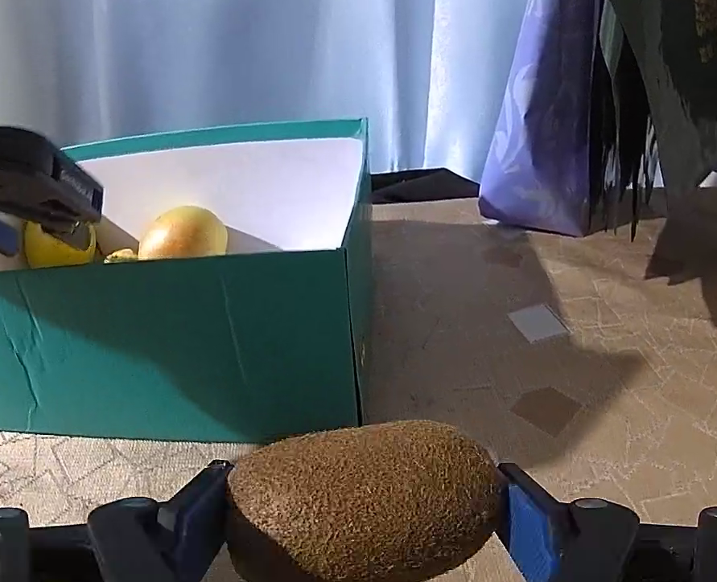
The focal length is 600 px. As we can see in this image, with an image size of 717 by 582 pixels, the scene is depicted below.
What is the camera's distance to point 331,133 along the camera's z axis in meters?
0.421

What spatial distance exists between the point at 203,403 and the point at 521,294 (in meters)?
0.234

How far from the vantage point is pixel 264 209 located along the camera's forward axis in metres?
0.453

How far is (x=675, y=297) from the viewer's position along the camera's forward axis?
39.8cm

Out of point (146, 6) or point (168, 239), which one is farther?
point (146, 6)

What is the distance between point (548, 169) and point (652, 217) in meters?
0.143

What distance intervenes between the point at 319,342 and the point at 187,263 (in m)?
0.067

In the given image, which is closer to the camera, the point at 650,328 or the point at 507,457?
the point at 507,457

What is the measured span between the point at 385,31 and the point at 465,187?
185mm

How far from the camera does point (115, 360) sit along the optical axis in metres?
0.275

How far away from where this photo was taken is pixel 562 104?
1.420 feet

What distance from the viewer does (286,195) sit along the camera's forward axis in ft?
1.466

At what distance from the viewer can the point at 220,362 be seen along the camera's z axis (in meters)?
0.272

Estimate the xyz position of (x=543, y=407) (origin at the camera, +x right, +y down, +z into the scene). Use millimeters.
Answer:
(101, 63, 313)

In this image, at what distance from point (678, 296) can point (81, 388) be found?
1.309 feet

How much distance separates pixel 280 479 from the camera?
11.5 centimetres

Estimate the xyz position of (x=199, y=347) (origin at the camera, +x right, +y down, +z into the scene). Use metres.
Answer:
(-0.073, 0.026, 0.269)

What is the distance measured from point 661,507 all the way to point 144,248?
1.204ft

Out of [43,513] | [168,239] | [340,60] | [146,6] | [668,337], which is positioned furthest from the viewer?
[340,60]

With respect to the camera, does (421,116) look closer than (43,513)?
No

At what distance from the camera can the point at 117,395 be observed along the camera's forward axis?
288 mm

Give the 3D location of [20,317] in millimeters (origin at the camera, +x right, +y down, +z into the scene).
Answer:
(-167, 11, 264)

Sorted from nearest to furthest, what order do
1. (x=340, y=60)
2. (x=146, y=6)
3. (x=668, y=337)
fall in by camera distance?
1. (x=668, y=337)
2. (x=146, y=6)
3. (x=340, y=60)
